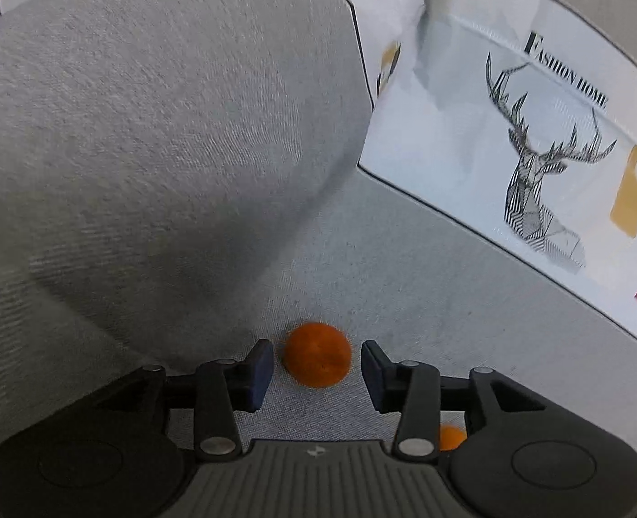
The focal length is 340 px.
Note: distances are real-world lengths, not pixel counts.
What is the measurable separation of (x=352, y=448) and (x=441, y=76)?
0.369 metres

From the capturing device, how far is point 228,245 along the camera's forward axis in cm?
10.8

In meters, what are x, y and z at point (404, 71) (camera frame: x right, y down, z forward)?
(0.089, -0.196, 0.307)

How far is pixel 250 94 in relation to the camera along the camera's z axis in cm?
10.9

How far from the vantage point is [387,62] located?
224 millimetres

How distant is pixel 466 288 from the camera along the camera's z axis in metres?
0.247

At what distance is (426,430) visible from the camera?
6.5cm

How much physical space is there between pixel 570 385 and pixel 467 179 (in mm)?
219

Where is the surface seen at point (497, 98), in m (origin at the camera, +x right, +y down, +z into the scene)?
(0.197, -0.178, 0.303)

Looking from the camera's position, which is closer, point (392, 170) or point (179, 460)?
point (179, 460)

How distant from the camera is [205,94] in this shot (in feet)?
0.311

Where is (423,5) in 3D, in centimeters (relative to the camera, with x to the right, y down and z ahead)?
(11.1, -26.9, 27.0)

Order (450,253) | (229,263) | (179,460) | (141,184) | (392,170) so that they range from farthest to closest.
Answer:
(392,170) → (450,253) → (229,263) → (141,184) → (179,460)

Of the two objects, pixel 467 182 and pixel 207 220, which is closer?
pixel 207 220

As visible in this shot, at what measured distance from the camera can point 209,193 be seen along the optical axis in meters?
0.092

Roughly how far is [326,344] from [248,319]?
0.157 ft

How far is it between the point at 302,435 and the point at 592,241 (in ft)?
1.230

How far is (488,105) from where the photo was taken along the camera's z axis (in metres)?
0.310

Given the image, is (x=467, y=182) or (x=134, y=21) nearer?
(x=134, y=21)

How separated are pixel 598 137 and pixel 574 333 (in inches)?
9.18

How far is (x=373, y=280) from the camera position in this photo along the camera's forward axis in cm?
23.2

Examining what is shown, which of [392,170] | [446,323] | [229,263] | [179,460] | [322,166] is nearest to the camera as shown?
[179,460]

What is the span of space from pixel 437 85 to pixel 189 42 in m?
0.309
